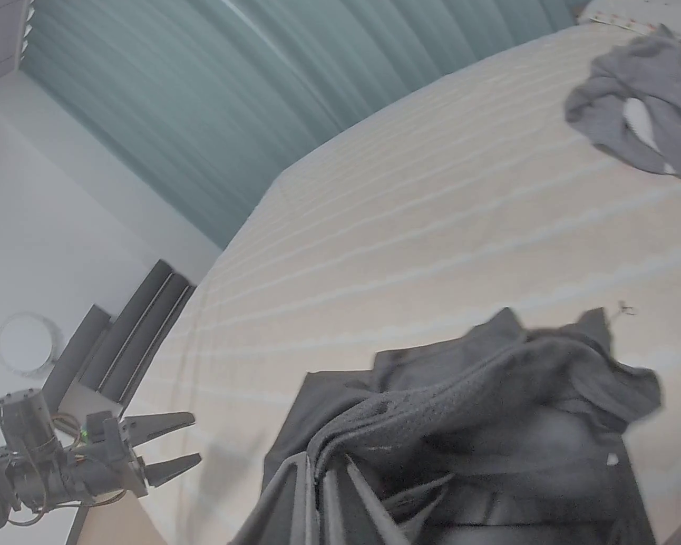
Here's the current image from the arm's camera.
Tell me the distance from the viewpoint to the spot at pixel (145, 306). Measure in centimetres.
Approx. 187.8 cm
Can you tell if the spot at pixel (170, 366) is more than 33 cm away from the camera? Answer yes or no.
Yes
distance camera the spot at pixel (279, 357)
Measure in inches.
Approx. 14.1 in
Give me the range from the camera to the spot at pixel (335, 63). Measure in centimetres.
Approx. 121.2 cm
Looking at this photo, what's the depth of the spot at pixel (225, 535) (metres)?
Approx. 0.189 m
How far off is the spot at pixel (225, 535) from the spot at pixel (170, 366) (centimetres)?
Approx. 50.3 cm
